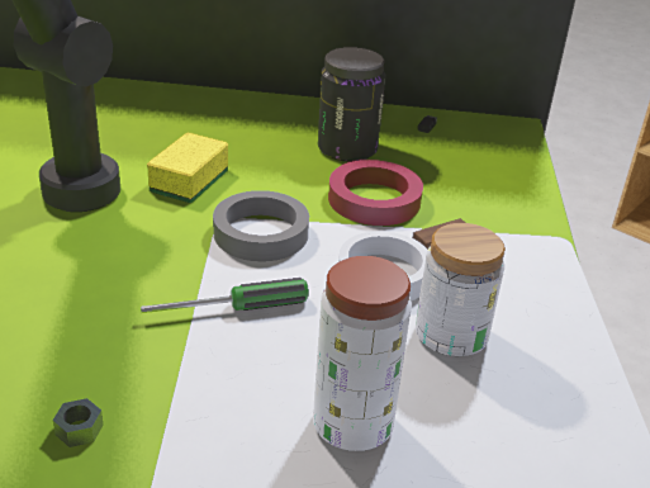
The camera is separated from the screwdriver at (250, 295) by 76.6 cm.
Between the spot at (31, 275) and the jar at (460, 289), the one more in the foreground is the jar at (460, 289).
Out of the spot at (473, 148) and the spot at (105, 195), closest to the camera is the spot at (105, 195).
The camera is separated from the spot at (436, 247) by 69.7 cm.
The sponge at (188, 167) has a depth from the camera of 92.3 cm.
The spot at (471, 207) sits 96.3 cm from the camera.
